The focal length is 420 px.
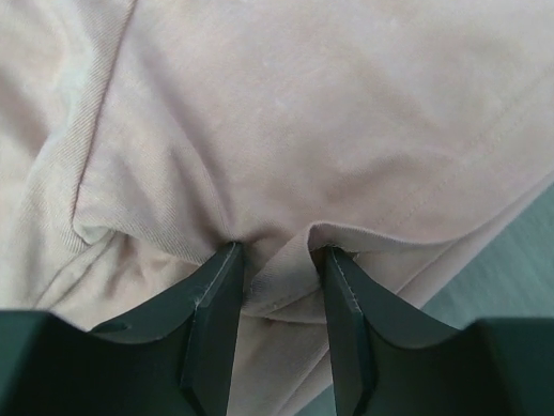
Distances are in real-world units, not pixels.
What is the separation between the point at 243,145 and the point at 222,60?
0.032m

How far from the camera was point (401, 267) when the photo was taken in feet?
0.498

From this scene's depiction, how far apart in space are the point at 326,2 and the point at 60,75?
0.330 ft

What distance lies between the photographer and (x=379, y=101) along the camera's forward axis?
152 mm

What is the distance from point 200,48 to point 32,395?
0.139 metres

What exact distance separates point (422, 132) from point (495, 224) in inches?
1.75

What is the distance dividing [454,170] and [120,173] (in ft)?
0.391

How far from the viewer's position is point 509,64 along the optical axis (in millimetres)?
155

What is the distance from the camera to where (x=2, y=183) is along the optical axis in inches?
6.03

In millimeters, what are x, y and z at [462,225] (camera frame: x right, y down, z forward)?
(68, 6, 151)

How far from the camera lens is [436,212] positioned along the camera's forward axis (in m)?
0.151

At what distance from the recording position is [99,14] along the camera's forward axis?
15.1 centimetres

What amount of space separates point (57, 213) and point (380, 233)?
0.110 meters

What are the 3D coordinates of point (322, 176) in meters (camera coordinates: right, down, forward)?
(0.016, -0.011, 0.151)

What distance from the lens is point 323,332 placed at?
0.486ft

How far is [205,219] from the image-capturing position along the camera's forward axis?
0.489 ft

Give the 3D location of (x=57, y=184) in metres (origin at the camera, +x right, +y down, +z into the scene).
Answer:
(-0.076, -0.008, 0.146)

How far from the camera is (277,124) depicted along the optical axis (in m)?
0.151
